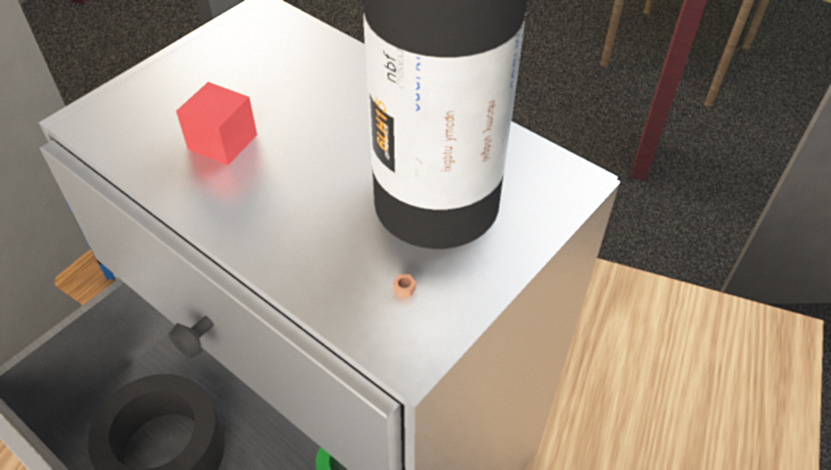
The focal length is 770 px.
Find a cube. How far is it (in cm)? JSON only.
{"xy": [217, 122], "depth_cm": 53.1}
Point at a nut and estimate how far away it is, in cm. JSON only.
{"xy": [405, 291], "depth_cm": 47.7}
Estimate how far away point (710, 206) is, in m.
2.265
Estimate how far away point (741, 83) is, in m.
2.628
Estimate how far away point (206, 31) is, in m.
0.660
